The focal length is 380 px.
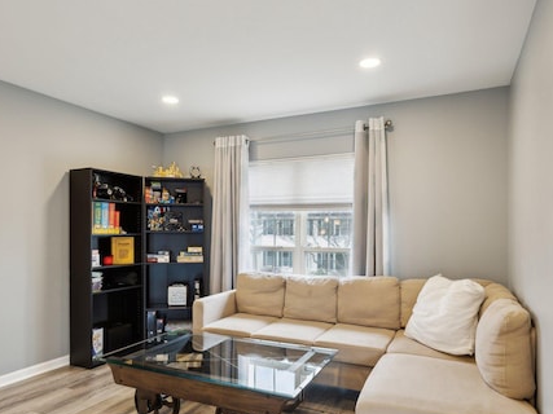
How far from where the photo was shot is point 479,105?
10.8 feet

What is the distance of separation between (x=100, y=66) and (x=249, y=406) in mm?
2577

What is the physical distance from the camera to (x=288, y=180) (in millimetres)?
4064

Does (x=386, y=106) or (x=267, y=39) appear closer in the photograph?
(x=267, y=39)

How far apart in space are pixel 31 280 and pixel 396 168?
136 inches

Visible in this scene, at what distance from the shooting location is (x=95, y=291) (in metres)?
3.48

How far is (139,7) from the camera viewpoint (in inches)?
83.6

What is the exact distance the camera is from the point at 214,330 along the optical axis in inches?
122

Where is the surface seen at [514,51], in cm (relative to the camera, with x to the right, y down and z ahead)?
(160, -104, 261)

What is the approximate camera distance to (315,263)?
154 inches

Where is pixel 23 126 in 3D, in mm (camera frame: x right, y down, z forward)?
(-2167, -686, 3251)

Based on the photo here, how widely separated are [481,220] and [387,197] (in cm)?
80

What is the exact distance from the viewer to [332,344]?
2702 mm

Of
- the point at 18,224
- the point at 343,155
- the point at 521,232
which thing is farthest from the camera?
the point at 343,155

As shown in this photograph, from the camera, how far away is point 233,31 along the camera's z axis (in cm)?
238

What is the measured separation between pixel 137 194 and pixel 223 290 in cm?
139

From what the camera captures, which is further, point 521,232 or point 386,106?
point 386,106

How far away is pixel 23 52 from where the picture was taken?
2614mm

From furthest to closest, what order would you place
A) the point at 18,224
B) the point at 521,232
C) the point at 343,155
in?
the point at 343,155, the point at 18,224, the point at 521,232

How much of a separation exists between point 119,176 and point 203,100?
124 cm

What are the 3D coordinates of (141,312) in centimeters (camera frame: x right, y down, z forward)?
(-143, 112, 390)

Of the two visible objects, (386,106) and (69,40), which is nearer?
(69,40)

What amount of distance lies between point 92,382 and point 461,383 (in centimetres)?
281
